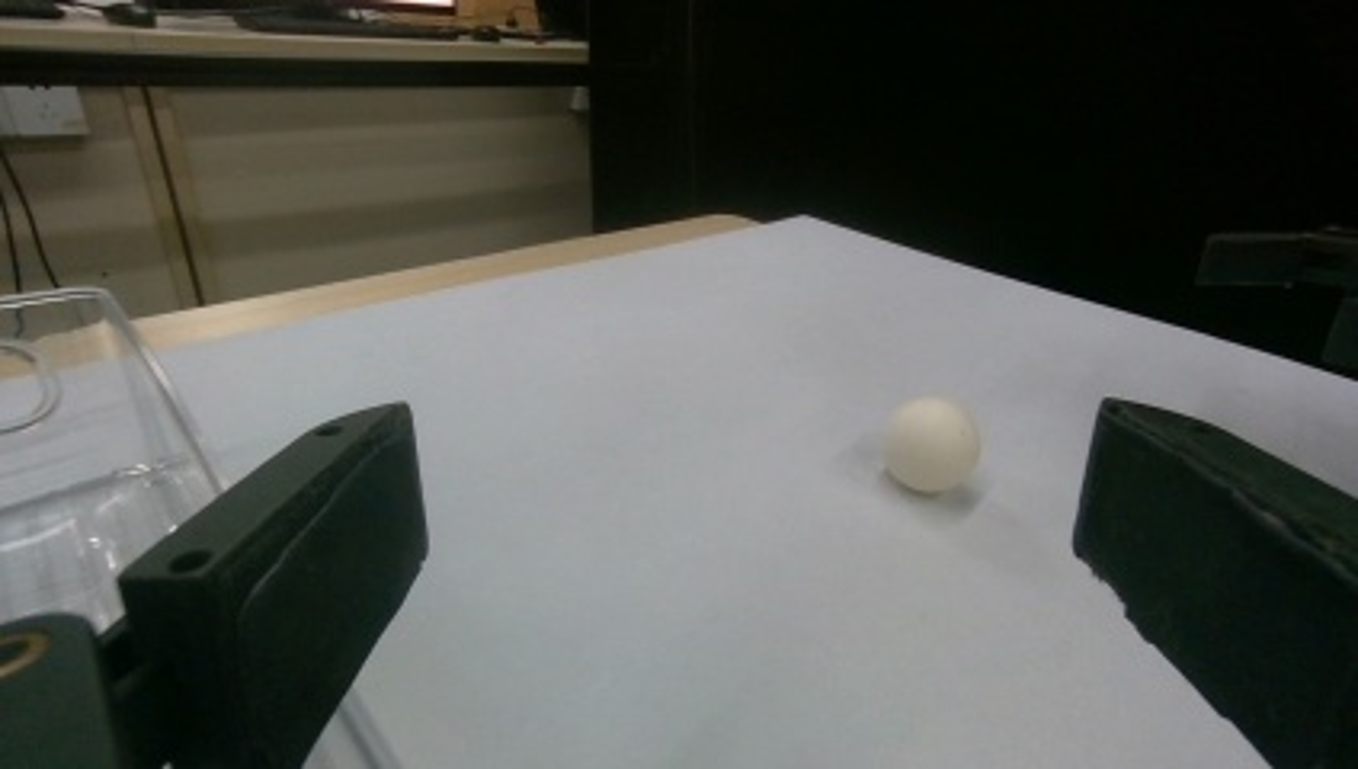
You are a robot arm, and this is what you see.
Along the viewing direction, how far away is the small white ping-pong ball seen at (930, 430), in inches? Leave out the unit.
11.0
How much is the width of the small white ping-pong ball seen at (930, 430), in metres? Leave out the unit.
0.036
